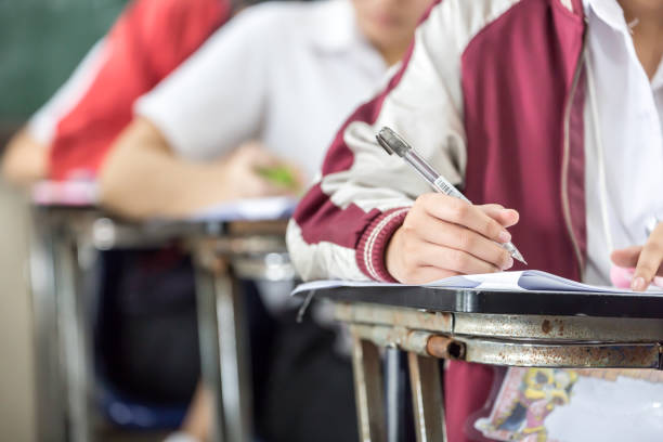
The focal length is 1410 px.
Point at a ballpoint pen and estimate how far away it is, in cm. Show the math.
Position in the image: (428, 173)
Endpoints: (380, 130), (527, 262)
Apparent size = sqrt((527 - 380)**2 + (262 - 130)**2) = 198 px
Actual size ~ 14.3 cm
Depth = focal length * actual size / apparent size = 1410 * 14.3 / 198 = 101.8 cm
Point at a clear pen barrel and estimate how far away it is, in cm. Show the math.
Position in the image: (432, 176)
Endpoints: (406, 153), (468, 202)
Apparent size = sqrt((468 - 406)**2 + (202 - 153)**2) = 79 px
Actual size ~ 5.7 cm
Depth = focal length * actual size / apparent size = 1410 * 5.7 / 79 = 101.7 cm
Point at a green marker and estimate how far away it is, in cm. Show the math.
Position in the image: (280, 176)
Endpoints: (258, 169), (298, 183)
Apparent size = sqrt((298 - 258)**2 + (183 - 169)**2) = 42 px
Actual size ~ 6.0 cm
Depth = focal length * actual size / apparent size = 1410 * 6.0 / 42 = 201.4 cm
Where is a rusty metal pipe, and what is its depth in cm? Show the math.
Position in the image: (445, 348)
Endpoints: (426, 343), (464, 352)
Apparent size = sqrt((464 - 426)**2 + (352 - 343)**2) = 39 px
Actual size ~ 2.7 cm
Depth = focal length * actual size / apparent size = 1410 * 2.7 / 39 = 97.6 cm
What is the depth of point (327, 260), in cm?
108.7
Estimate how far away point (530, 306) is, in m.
0.901
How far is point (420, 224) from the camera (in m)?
0.991
